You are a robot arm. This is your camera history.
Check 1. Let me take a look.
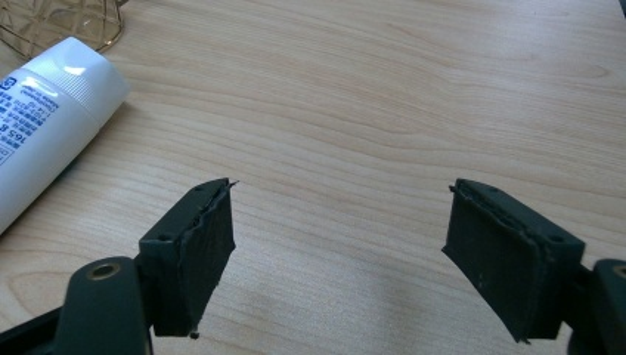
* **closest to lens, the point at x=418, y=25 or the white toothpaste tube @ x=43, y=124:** The white toothpaste tube @ x=43, y=124.
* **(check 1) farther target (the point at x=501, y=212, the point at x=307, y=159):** The point at x=307, y=159.
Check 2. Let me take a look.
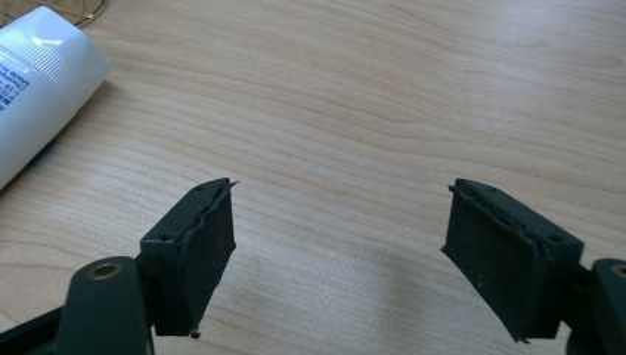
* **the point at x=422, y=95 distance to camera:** 17 cm.
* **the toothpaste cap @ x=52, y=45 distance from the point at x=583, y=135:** 25 cm.
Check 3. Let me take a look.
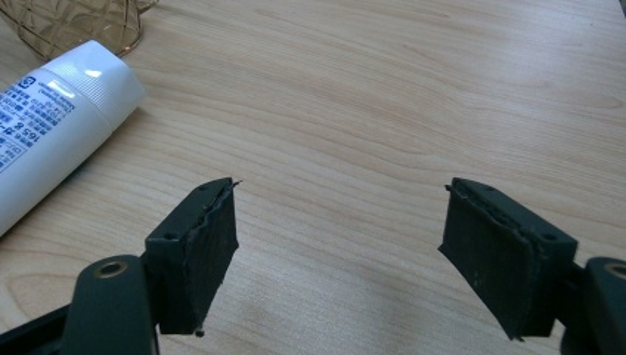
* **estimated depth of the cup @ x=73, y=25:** 18 cm.
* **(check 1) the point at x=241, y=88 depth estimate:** 19 cm.
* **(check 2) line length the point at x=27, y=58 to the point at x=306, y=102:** 12 cm.
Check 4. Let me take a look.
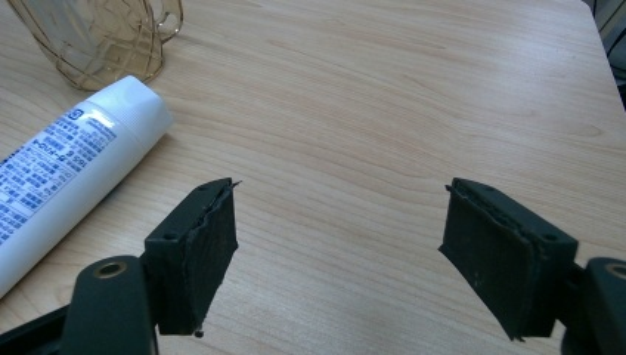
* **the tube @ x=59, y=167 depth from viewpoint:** 14 cm.
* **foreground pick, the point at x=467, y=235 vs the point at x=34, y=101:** The point at x=467, y=235.
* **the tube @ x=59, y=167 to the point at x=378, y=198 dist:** 15 cm.
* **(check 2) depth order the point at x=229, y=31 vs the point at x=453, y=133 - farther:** The point at x=229, y=31.
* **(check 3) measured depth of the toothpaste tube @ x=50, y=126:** 13 cm.
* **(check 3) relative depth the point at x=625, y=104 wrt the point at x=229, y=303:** 8 cm.
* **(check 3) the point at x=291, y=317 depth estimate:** 12 cm.
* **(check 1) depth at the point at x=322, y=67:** 20 cm.
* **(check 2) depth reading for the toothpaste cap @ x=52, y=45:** 13 cm.
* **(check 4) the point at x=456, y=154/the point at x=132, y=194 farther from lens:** The point at x=456, y=154.
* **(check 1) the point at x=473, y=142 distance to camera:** 17 cm.
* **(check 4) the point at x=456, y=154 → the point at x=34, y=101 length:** 28 cm.
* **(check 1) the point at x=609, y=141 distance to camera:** 17 cm.
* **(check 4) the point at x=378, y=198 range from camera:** 18 cm.
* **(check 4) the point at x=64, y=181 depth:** 14 cm.
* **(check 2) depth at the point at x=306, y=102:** 16 cm.
